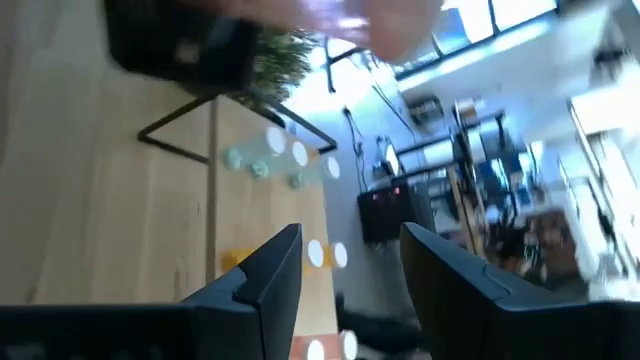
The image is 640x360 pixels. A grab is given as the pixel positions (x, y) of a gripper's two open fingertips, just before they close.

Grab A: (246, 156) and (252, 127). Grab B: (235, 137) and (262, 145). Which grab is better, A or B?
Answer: A

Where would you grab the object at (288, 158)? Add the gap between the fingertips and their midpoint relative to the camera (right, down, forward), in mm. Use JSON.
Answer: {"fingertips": [[270, 122], [272, 177]], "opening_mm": 66, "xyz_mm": [-58, -33, 345]}

